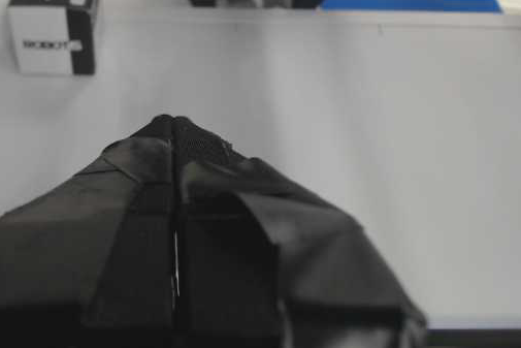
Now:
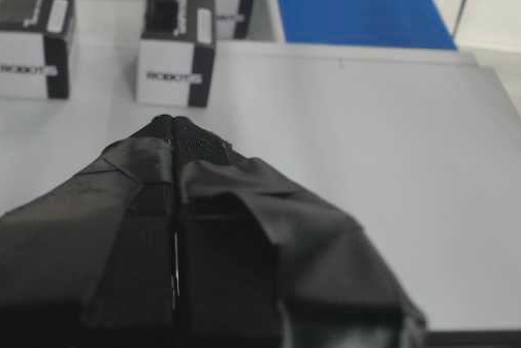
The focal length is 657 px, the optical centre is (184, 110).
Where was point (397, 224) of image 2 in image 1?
[445, 201]
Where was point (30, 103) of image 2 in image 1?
[55, 80]
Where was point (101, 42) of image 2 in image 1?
[127, 14]
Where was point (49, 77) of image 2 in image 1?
[73, 53]
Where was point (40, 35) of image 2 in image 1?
[63, 9]
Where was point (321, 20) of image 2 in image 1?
out of view
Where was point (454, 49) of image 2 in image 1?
[500, 11]
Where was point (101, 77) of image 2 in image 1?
[128, 51]
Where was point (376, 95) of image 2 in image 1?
[419, 63]
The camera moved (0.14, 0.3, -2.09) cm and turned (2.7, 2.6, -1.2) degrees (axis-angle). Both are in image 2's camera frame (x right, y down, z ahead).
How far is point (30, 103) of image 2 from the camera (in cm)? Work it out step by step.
In image 1: (55, 80)
Lens distortion: small
Corrected for the turn = (55, 80) rotated by (-2.7, -2.6, 1.2) degrees = (24, 108)
Parallax in x = 24 - 30 = -6 px, too small to triangulate
Depth ≈ 43.8 cm
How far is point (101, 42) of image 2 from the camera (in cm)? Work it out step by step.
In image 1: (127, 14)
Lens distortion: small
Corrected for the turn = (127, 14) rotated by (-2.7, -2.6, 1.2) degrees = (99, 44)
Parallax in x = 99 - 101 = -2 px, too small to triangulate
Depth ≈ 48.7 cm
